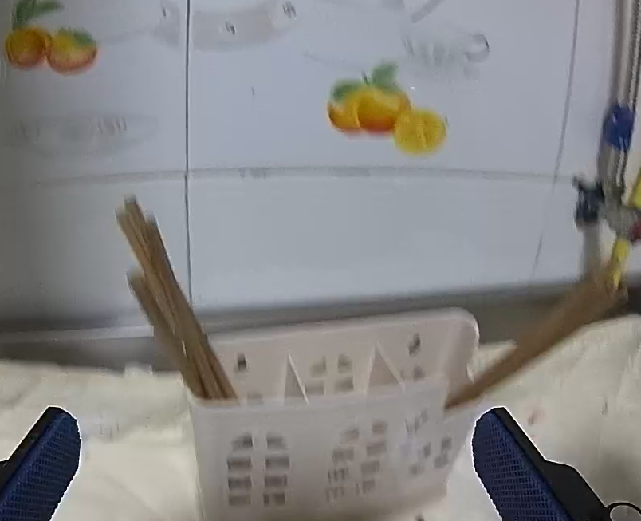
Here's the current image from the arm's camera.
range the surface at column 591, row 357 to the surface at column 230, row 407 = 43.1cm
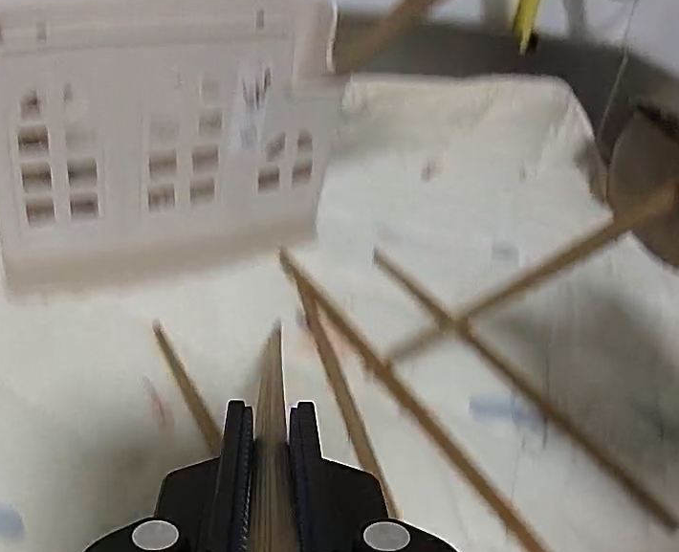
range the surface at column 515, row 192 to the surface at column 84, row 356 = 36.9cm
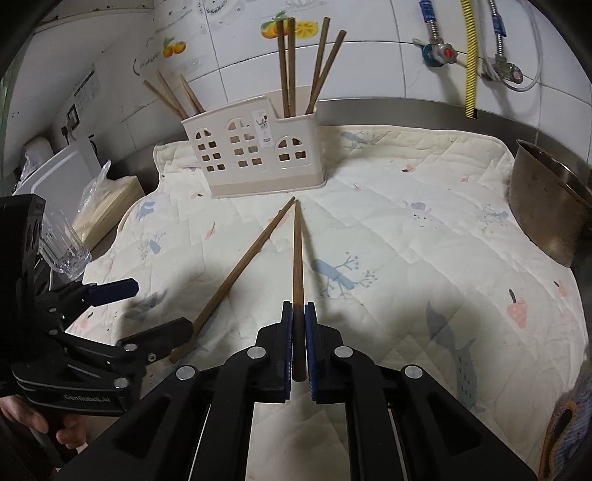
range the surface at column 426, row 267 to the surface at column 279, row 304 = 13.2cm
